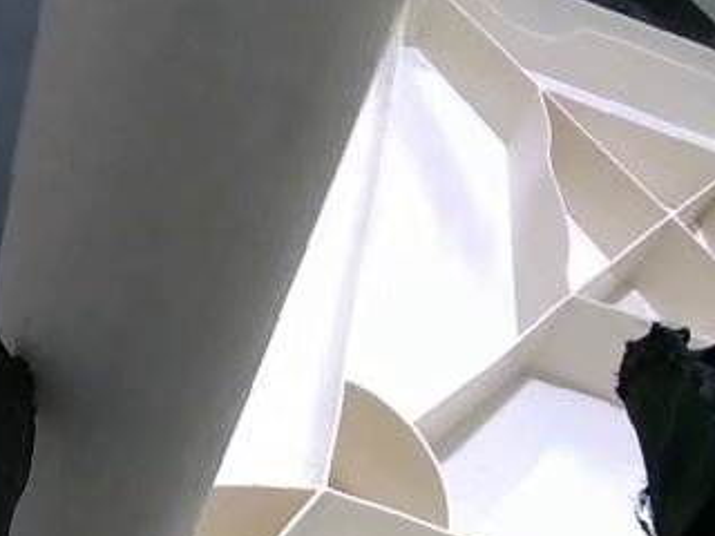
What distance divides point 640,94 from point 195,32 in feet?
1.358

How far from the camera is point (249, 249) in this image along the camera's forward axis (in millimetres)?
95

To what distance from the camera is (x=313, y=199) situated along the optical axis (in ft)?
0.319

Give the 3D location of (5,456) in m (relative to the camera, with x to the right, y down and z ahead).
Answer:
(-0.035, 0.019, 0.087)

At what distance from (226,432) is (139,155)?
0.143ft

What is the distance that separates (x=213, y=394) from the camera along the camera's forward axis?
4.17 inches

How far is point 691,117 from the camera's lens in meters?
0.453

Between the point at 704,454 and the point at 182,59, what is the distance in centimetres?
6.1

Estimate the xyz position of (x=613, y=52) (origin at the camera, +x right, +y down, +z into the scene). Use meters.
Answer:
(0.125, -0.106, 0.462)

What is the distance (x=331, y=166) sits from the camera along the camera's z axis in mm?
97

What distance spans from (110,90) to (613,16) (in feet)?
1.377

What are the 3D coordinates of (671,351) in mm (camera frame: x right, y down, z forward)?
(33, 9, 99)

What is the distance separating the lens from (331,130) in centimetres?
9.2

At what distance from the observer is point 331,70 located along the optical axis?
0.283 feet

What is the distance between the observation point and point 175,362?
9.9 centimetres

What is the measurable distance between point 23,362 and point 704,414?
0.069 metres

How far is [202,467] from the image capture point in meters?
0.115
